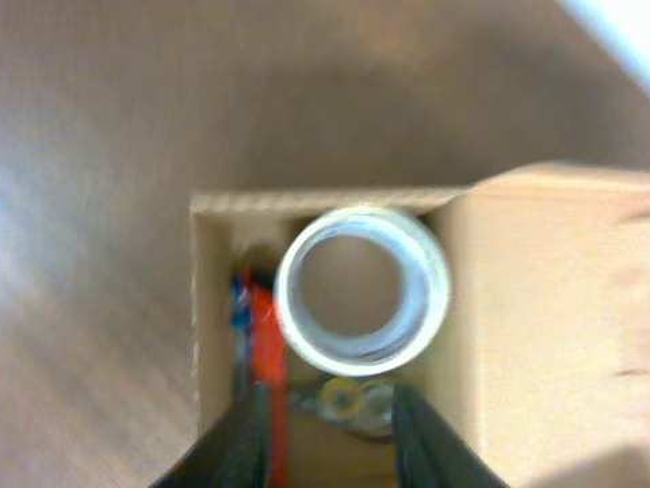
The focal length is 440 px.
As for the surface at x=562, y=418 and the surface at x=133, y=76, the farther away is the surface at x=133, y=76.
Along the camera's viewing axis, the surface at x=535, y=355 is 0.225 m out.
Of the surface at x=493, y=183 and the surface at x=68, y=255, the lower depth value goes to the surface at x=493, y=183.
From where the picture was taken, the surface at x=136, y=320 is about 0.314 m away.
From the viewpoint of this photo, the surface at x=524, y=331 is 0.226 m away.
